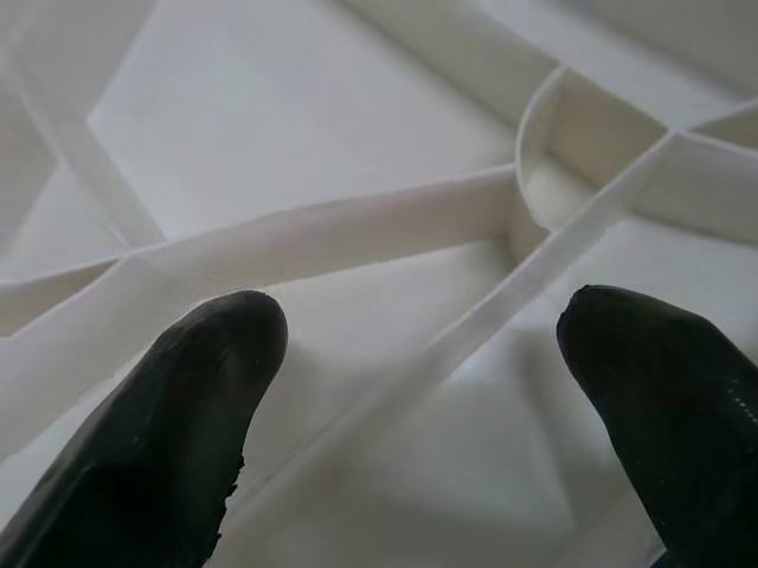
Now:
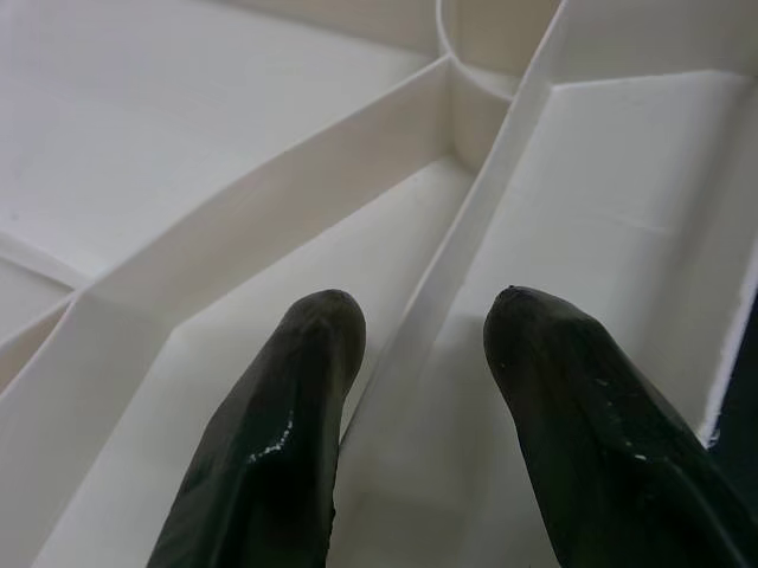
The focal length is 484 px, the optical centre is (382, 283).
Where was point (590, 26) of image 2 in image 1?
out of view
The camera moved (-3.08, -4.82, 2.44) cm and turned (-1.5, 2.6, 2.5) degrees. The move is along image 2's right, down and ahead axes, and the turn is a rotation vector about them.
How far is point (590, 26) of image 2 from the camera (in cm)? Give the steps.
In image 1: out of view, so can't triangulate
Depth by eye ≈ 12.8 cm
